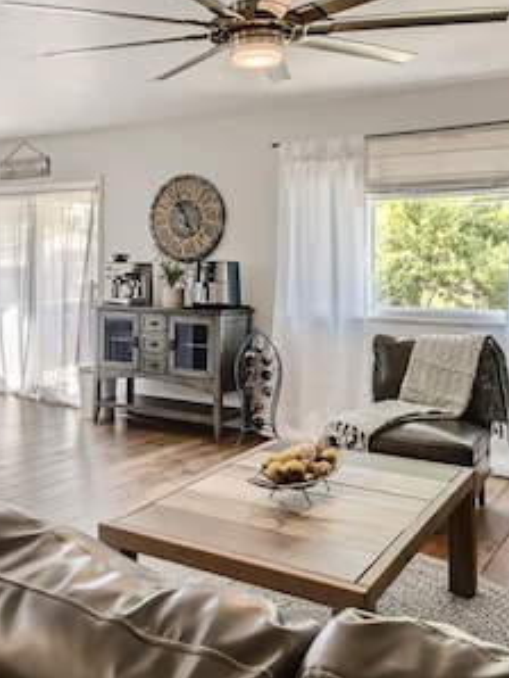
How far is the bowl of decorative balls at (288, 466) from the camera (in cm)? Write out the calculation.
Opposite edges: (259, 466), (339, 466)
Actual size ~ 27.0 cm
Size in pixels = 339 - 259 = 80 px
Focal length ~ 750 px
Distance = focal length * actual size / size in pixels = 750 * 27.0 / 80 = 253.1 cm
